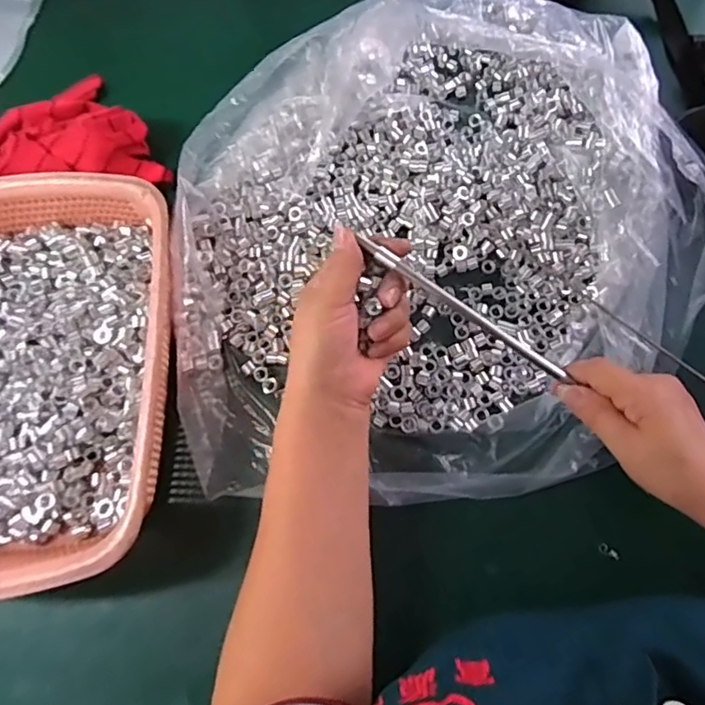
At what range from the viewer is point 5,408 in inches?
19.13

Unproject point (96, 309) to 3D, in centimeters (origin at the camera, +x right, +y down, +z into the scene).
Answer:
(-20.6, -4.1, 49.8)

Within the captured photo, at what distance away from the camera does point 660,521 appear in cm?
40.7

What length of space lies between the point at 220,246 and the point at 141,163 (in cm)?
12.1

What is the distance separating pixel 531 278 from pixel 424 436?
16.0cm

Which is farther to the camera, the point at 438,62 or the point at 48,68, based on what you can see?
the point at 48,68

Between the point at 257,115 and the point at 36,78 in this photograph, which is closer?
the point at 257,115

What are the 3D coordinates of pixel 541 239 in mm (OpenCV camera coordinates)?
(166, -100, 463)

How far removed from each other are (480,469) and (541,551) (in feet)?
0.241

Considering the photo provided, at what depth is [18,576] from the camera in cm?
40.4

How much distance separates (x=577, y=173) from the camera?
1.479 feet

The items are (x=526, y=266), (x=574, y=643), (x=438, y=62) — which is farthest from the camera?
(x=438, y=62)

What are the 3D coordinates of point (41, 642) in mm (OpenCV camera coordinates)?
(-217, 202, 473)

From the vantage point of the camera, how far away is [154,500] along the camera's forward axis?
0.471 m

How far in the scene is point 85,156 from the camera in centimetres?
51.3

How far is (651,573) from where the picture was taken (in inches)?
16.04

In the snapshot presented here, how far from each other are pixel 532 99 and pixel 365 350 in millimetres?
297

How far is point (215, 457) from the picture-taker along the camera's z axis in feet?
1.559

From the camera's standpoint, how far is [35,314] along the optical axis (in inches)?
19.52

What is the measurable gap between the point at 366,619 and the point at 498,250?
11.72 inches

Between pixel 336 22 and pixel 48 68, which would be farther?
pixel 48 68

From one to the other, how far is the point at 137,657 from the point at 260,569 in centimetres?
15.0

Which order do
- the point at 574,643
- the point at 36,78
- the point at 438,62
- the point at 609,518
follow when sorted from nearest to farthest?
the point at 574,643, the point at 609,518, the point at 438,62, the point at 36,78
